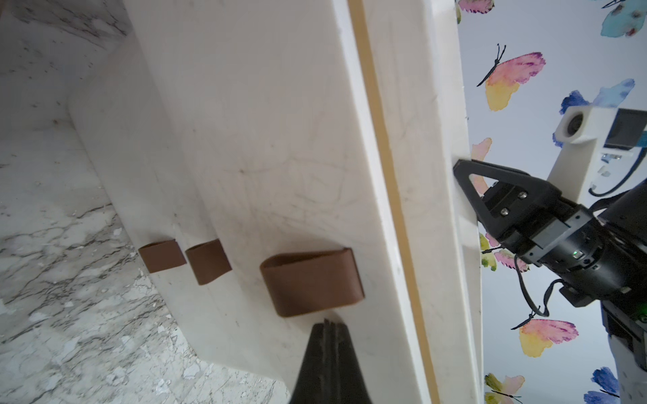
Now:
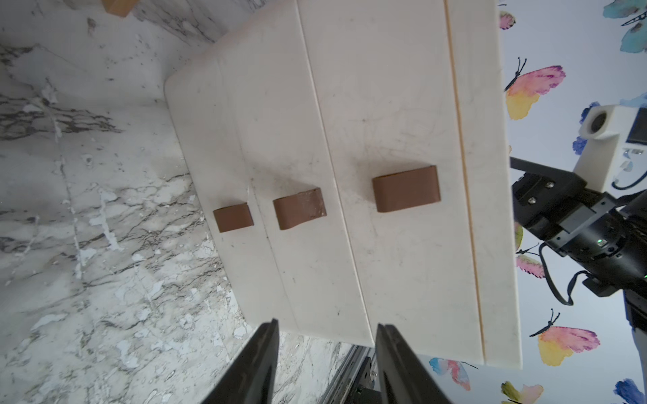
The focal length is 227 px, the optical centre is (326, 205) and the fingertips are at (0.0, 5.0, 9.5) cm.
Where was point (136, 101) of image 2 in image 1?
[25, 125]
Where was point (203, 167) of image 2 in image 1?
[125, 197]
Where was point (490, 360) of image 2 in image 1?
out of view
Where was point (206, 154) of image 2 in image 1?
[126, 183]
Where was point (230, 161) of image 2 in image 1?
[150, 193]
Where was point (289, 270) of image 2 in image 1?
[230, 313]
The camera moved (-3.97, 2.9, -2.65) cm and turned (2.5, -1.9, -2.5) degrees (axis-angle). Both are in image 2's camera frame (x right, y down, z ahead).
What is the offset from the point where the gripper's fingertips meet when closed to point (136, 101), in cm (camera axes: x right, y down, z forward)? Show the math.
Same point in image 1: (25, 125)
Lens distortion: small
With the camera's turn undone = (25, 125) rotated by (-2.5, 1.9, 2.5) degrees = (52, 127)
Parallax in x = 52 - 136 = -84 px
Pixels from centre = 52 - 326 = -274 px
Depth = (focal length × move right - pixels from centre × move ahead) / parallax = (227 × (-3.97) - (-274) × (-2.65)) / (-84) = (-901.19 - 726.1) / (-84) = -1627.29 / (-84) = 19.4 cm
Right of the camera ≈ -16.3 cm
Down from the camera ≈ -8.4 cm
Offset = (right, down, depth) - fingertips = (-16.3, -8.4, 19.4) - (0.0, 5.0, 9.5) = (-16.3, -13.4, 9.9) cm
Between the fingers? no
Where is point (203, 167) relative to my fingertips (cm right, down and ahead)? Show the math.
Same point in image 1: (125, 197)
Lens distortion: small
With the camera's turn undone = (125, 197) rotated by (-2.5, 1.9, 2.5) degrees = (139, 199)
Parallax in x = 139 - 203 = -64 px
Pixels from centre = 139 - 326 = -187 px
Depth = (focal length × move right - pixels from centre × move ahead) / parallax = (227 × (-3.97) - (-187) × (-2.65)) / (-64) = (-901.19 - 495.55) / (-64) = -1396.74 / (-64) = 21.8 cm
Right of the camera ≈ -11.8 cm
Down from the camera ≈ -3.5 cm
Offset = (right, down, depth) - fingertips = (-11.8, -3.5, 21.8) - (0.0, 5.0, 9.5) = (-11.8, -8.5, 12.3) cm
Between the fingers? no
